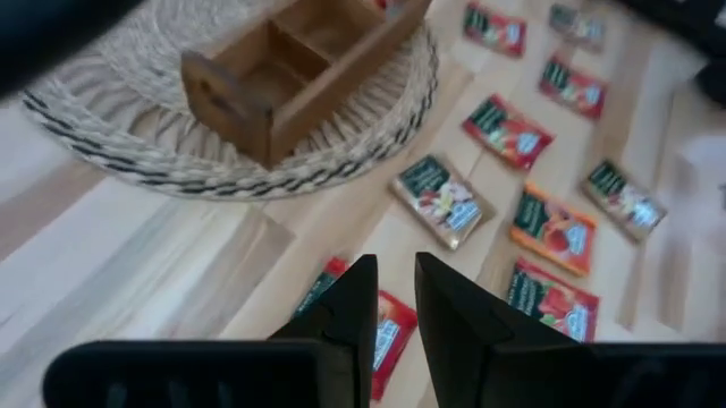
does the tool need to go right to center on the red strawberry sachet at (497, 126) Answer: yes
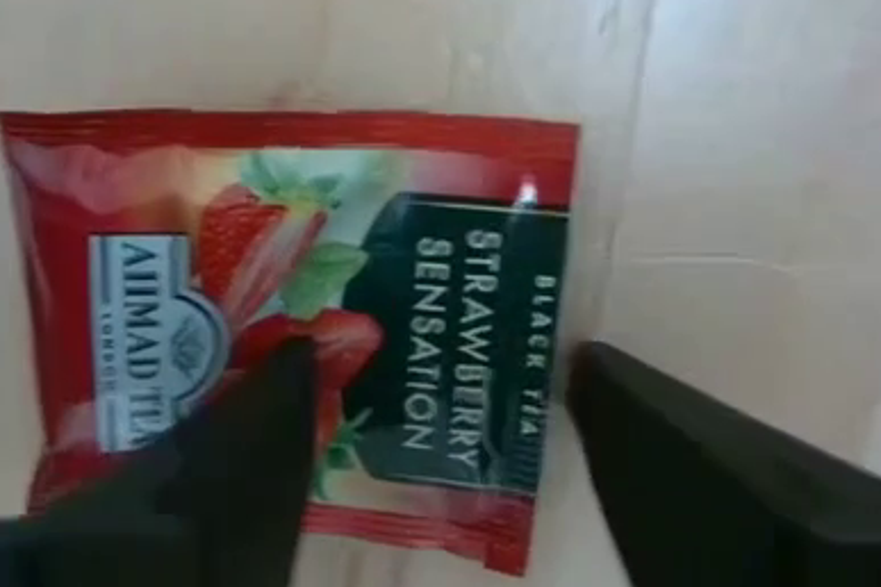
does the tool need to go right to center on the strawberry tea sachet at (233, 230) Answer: no
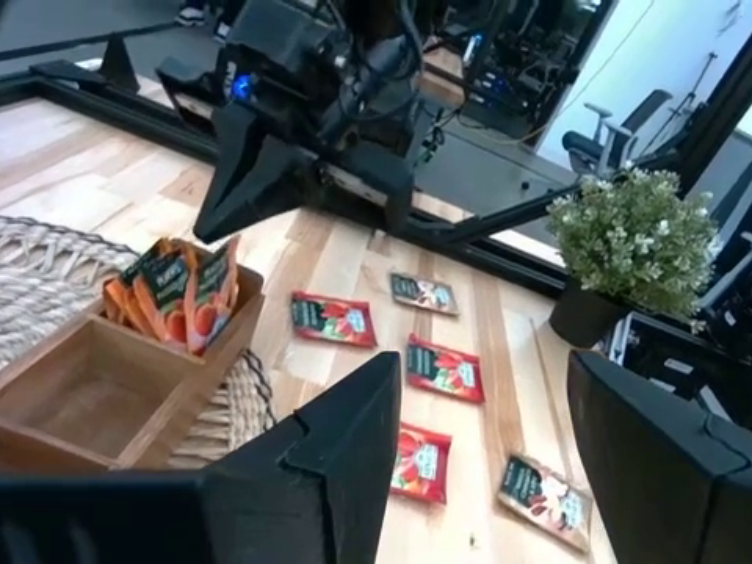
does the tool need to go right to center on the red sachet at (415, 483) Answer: no
